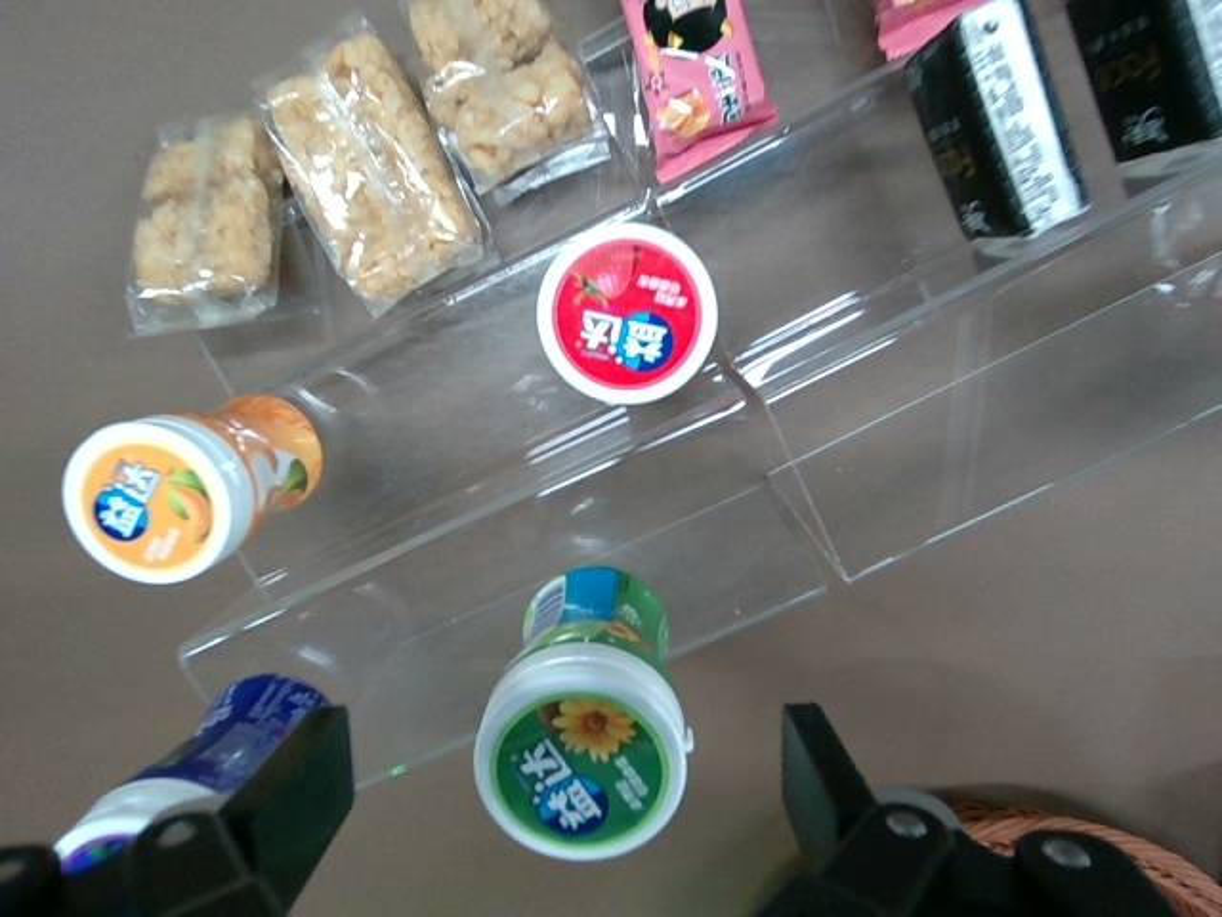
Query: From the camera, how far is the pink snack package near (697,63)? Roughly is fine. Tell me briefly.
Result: I'd estimate 30 cm.
